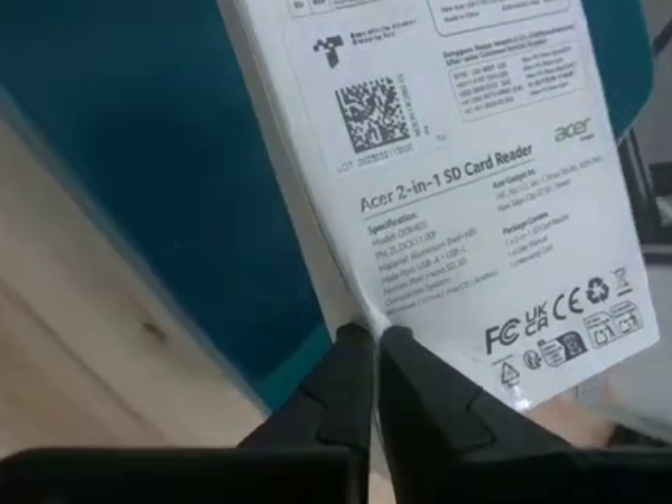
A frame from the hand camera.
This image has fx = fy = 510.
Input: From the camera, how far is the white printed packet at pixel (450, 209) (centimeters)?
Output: It's about 11.4 cm away.
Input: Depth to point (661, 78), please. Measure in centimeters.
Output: Point (661, 78) sits about 233.3 cm away.
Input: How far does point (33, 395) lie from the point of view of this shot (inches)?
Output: Its depth is about 6.3 in.
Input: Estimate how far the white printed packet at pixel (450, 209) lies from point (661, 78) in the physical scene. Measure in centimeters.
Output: It's about 277.1 cm.
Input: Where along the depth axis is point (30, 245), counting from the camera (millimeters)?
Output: That's 157 mm.
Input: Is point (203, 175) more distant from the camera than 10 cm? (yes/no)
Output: Yes.
